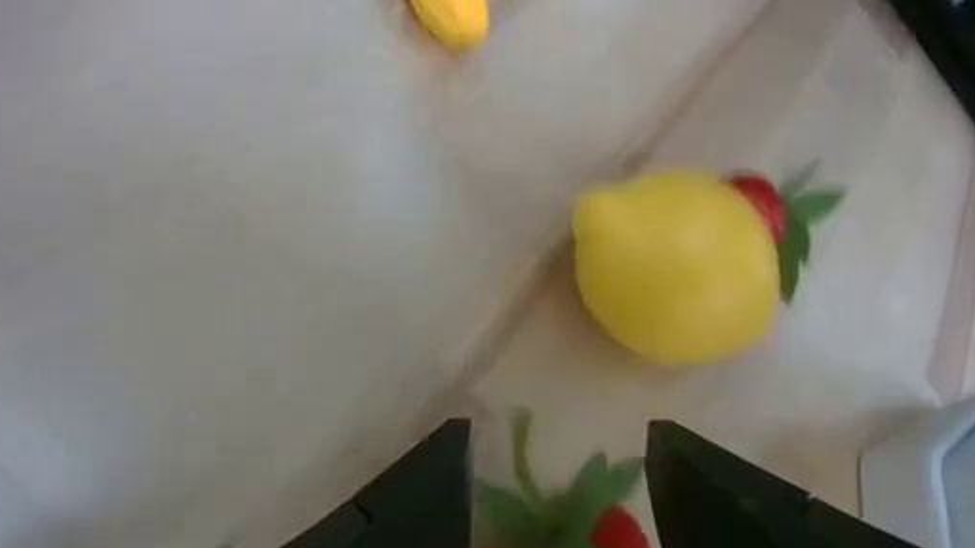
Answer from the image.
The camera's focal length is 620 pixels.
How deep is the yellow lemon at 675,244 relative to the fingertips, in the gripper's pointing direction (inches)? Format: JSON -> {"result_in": 1.4}
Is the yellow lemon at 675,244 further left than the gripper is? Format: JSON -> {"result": false}
